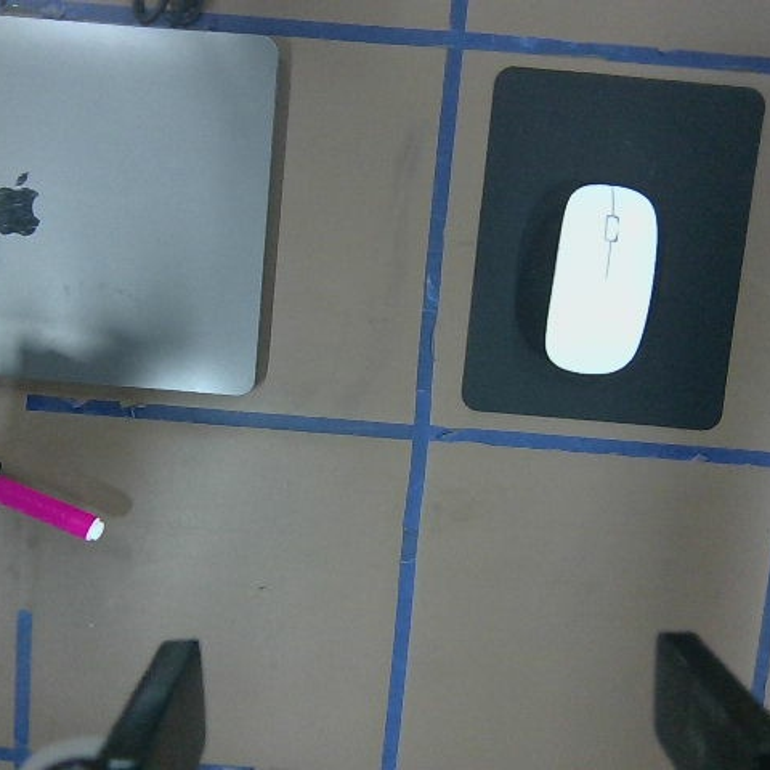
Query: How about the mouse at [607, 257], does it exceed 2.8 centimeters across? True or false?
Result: true
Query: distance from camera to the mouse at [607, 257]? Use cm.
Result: Around 43.7 centimeters.
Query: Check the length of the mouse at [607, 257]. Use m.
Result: Around 0.112 meters long.
